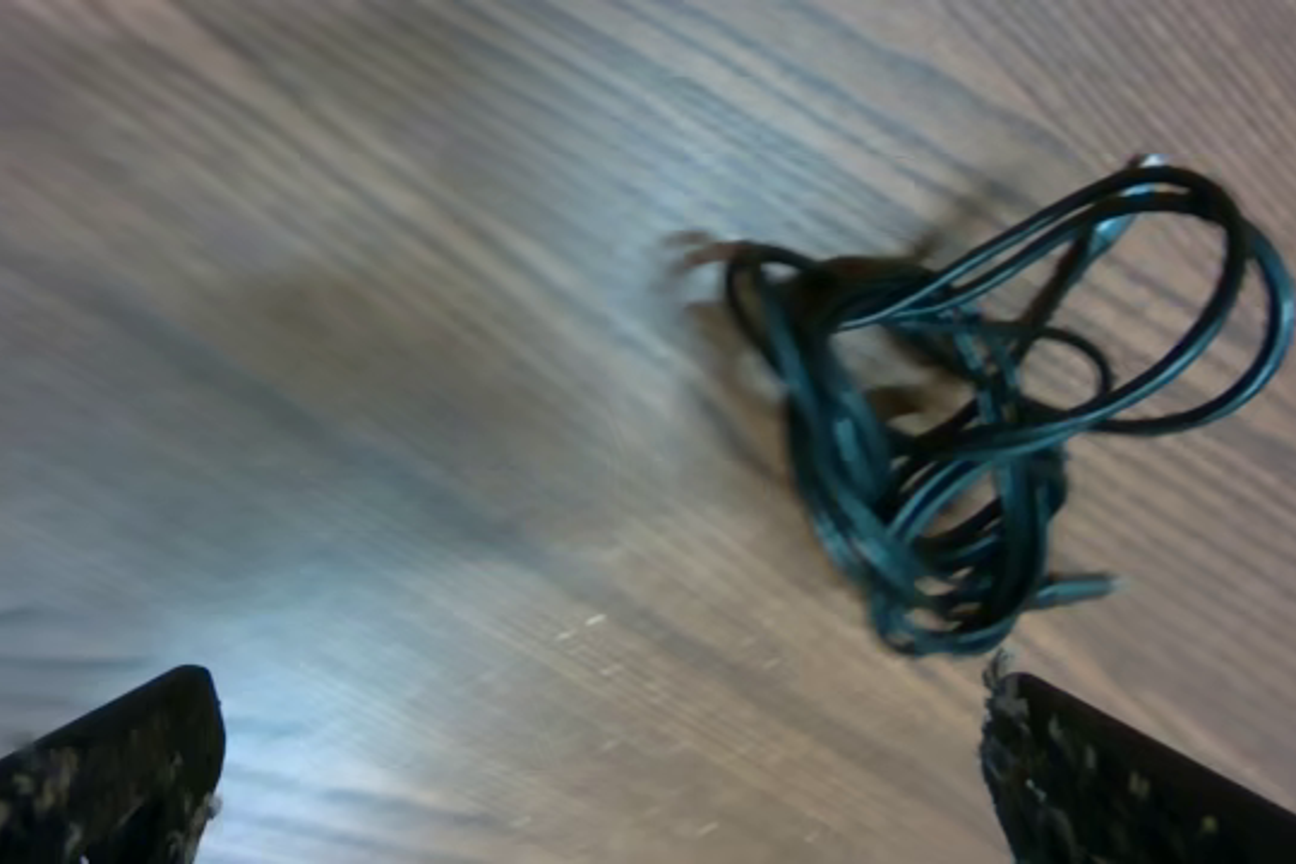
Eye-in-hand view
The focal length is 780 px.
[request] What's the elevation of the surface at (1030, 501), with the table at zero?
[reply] Its height is 1.5 in.
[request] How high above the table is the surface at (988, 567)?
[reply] Its height is 1.3 in.
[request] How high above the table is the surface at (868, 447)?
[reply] It's 2.1 in up.
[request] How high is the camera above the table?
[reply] The camera is at 8.8 in.
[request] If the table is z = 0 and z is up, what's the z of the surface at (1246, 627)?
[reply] Its height is 0.0 in.
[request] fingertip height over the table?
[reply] The tips are 5.6 in up.
